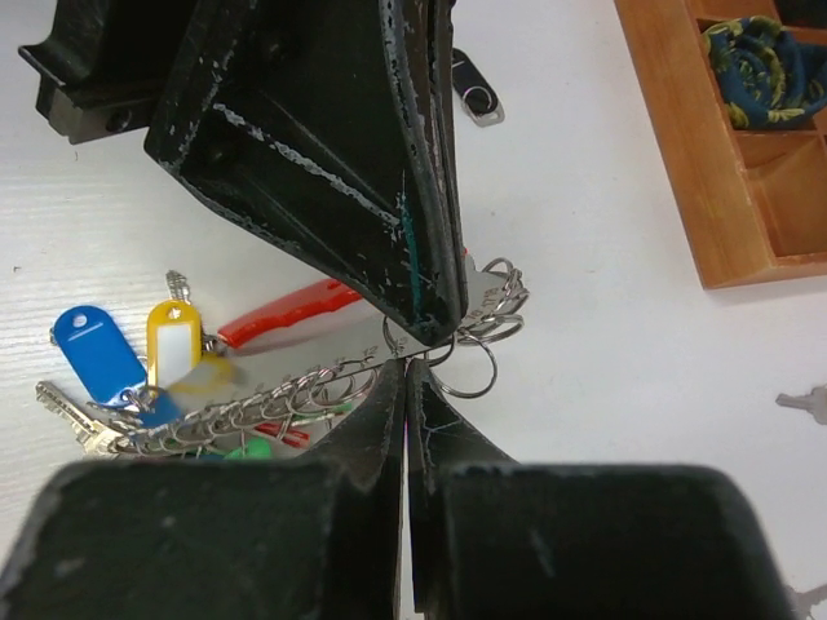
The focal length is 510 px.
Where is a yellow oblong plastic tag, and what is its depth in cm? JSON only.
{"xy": [173, 322], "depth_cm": 22.3}
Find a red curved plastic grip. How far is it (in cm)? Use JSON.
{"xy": [328, 296], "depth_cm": 24.0}
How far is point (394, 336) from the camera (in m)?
0.156
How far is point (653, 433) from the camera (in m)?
0.292
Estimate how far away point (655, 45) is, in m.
0.343
